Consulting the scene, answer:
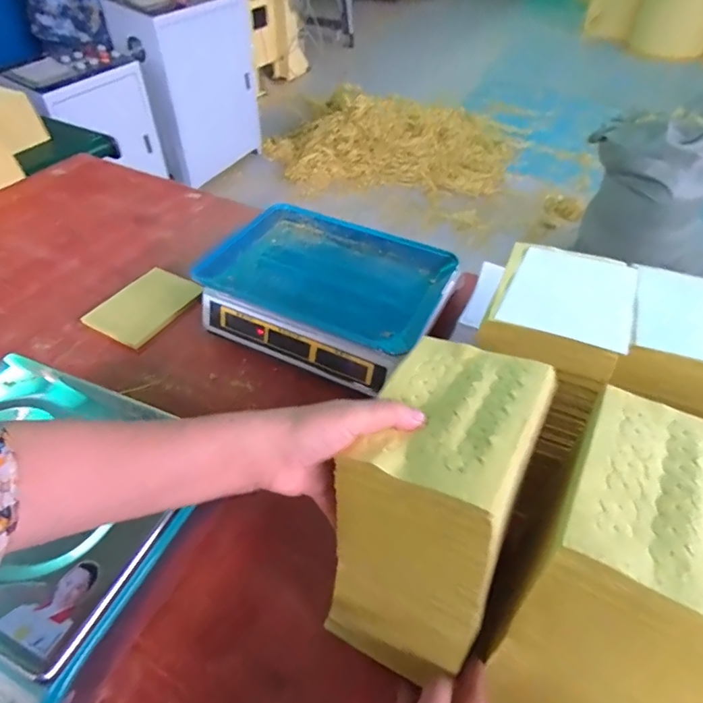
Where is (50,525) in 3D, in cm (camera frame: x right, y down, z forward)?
(-17.8, 10.3, 27.4)

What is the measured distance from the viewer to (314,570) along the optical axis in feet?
1.56

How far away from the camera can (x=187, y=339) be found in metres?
0.69

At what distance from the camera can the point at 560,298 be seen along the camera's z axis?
0.50 metres

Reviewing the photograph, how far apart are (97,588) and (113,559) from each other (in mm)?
23

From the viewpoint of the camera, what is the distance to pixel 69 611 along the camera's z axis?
35.8 centimetres

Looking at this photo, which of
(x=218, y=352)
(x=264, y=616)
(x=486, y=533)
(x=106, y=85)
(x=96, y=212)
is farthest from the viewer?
(x=106, y=85)

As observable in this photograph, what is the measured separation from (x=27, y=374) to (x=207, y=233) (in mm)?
507

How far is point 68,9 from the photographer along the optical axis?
80.95 inches

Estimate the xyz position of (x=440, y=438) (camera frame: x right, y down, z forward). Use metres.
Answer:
(0.064, 0.062, 0.331)

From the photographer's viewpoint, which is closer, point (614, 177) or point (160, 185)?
point (160, 185)

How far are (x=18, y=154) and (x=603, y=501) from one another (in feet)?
4.37

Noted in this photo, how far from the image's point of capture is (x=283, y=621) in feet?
1.47

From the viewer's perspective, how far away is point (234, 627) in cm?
44.4

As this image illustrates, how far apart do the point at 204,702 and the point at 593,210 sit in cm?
223.9

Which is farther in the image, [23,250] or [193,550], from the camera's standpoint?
[23,250]

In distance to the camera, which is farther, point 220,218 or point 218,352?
point 220,218

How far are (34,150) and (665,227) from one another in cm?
218.6

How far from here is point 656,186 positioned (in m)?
1.84

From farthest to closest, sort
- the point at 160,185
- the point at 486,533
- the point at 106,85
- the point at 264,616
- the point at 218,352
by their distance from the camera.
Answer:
1. the point at 106,85
2. the point at 160,185
3. the point at 218,352
4. the point at 264,616
5. the point at 486,533

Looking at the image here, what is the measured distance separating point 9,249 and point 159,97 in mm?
1840

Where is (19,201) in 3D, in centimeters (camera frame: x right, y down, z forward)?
(-69.1, -31.3, 96.6)

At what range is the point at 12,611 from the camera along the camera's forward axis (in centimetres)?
35.5
